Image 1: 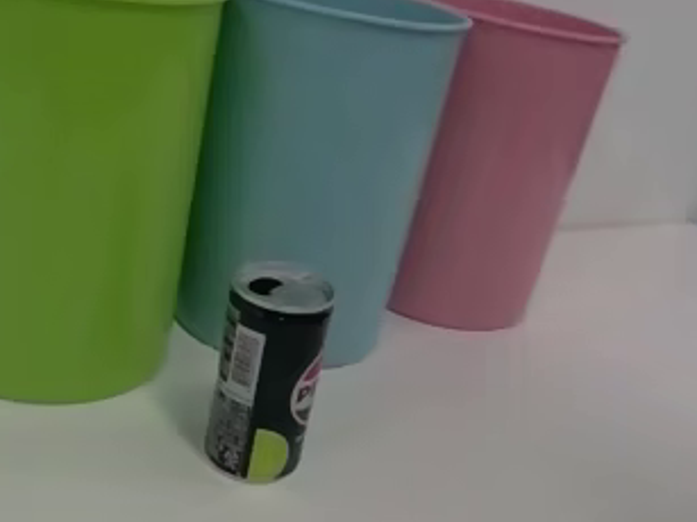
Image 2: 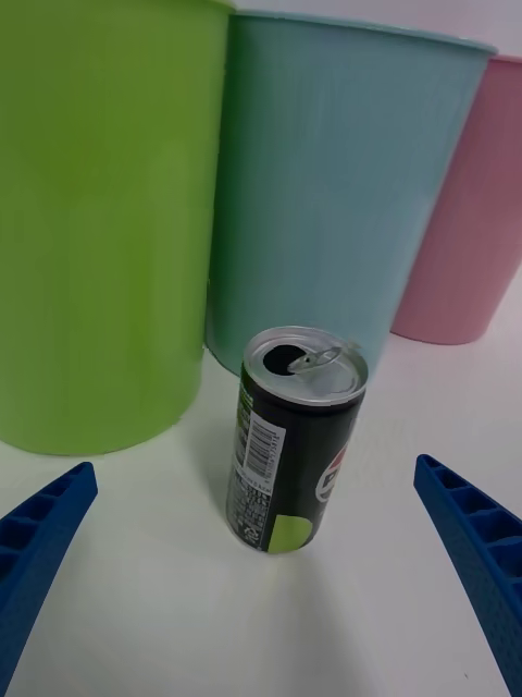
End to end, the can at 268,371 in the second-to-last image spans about 11.1 centimeters.
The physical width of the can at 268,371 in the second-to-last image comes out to 5.0 centimeters.
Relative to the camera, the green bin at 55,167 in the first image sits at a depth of 42.9 centimeters.
